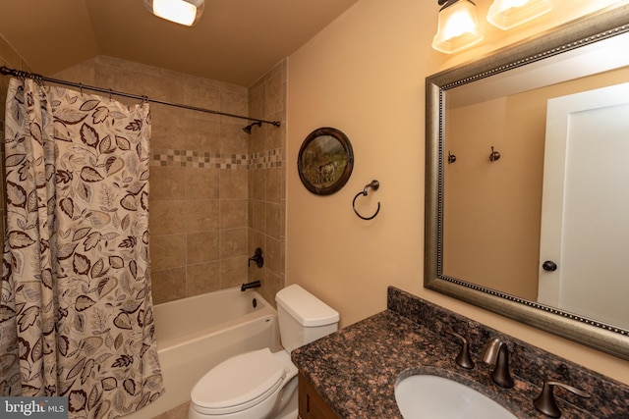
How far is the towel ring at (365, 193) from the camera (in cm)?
123.7
